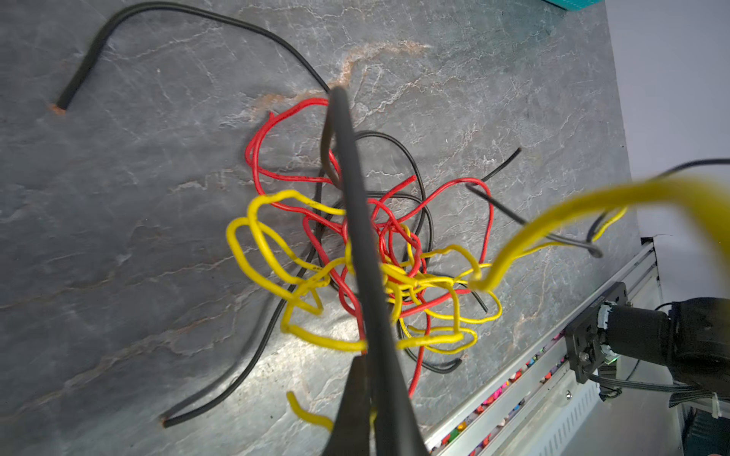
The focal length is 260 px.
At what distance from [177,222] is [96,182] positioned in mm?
35

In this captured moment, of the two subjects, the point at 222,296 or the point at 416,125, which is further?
the point at 416,125

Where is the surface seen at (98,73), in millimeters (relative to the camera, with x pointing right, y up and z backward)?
(-129, 67, -122)

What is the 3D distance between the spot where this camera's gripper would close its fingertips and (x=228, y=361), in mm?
91

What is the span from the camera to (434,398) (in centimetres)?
21.2

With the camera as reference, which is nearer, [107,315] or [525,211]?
[107,315]

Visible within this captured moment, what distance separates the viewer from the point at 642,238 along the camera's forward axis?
1.731 ft

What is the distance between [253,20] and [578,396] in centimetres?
50.2

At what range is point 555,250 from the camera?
0.327 metres

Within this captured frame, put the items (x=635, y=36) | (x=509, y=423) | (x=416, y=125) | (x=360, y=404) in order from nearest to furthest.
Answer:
(x=360, y=404) < (x=416, y=125) < (x=509, y=423) < (x=635, y=36)

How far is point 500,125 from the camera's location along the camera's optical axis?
11.16 inches

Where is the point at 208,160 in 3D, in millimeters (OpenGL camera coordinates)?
(-89, 33, -142)

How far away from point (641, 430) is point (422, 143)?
23.67 inches

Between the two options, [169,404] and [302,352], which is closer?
[169,404]

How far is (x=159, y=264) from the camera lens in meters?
0.128

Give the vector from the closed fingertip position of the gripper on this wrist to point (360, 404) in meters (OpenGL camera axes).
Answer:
(-0.002, 0.005, 0.025)

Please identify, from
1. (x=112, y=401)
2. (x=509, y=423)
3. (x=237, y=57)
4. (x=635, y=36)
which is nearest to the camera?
(x=112, y=401)

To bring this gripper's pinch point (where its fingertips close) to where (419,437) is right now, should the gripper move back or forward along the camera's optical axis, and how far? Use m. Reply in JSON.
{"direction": "back", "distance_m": 0.032}

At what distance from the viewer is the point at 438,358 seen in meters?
0.217

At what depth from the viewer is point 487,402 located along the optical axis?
249 millimetres

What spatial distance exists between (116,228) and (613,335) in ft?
1.684

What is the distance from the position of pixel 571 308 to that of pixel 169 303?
429 millimetres

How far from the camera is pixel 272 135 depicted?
16.0 centimetres

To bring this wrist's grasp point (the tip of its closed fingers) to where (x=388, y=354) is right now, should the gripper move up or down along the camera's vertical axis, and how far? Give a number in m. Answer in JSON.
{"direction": "up", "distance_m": 0.024}

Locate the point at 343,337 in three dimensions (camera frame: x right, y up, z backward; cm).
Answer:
(-1.8, -7.2, -17.5)

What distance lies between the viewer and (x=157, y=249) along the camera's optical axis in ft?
0.421

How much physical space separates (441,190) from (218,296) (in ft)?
0.602
